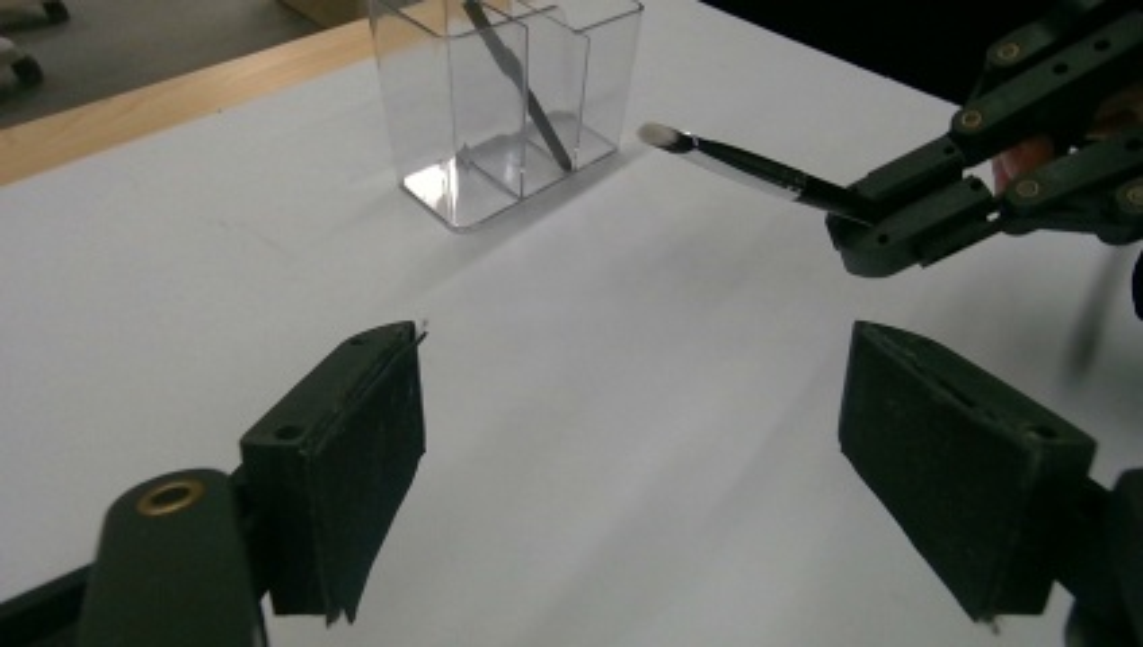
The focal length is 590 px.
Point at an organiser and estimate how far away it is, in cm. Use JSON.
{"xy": [505, 103], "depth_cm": 26.6}
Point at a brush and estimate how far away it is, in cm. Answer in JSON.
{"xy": [748, 165], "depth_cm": 13.4}
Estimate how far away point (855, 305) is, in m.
0.291
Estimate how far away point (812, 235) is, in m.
0.324
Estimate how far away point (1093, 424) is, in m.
0.253
